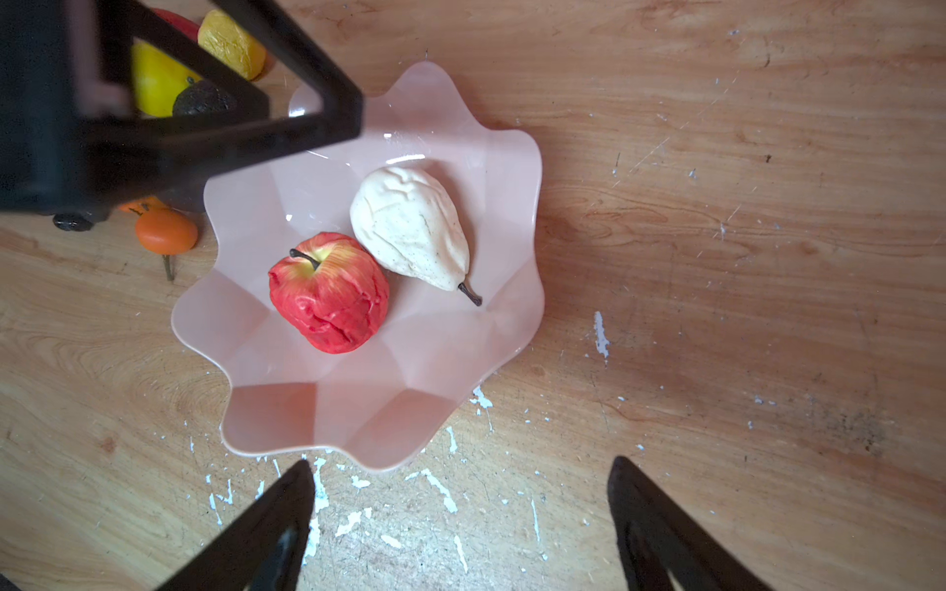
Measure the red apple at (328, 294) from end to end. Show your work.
Real span ≈ 6.1 cm
Edges: (296, 327), (369, 254)
Apparent span = √((369 − 296)² + (327 − 254)²) = 103 px
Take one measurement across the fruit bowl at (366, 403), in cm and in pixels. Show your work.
Real span ≈ 23.1 cm
Edges: (221, 369), (538, 191)
Apparent span = √((538 − 221)² + (369 − 191)²) = 364 px
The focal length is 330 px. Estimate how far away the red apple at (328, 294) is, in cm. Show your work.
Depth = focal length × real span / apparent span = 330 × 6.1 / 103 = 19.5 cm
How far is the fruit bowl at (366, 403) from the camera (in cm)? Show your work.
Depth = focal length × real span / apparent span = 330 × 23.1 / 364 = 20.9 cm
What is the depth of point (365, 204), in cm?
20.8
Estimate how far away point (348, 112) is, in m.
0.113
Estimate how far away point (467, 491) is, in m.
0.217
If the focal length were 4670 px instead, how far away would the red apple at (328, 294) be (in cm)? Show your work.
Depth = focal length × real span / apparent span = 4670 × 6.1 / 103 = 276.6 cm
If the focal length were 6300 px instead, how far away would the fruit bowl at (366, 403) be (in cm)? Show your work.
Depth = focal length × real span / apparent span = 6300 × 23.1 / 364 = 399.8 cm
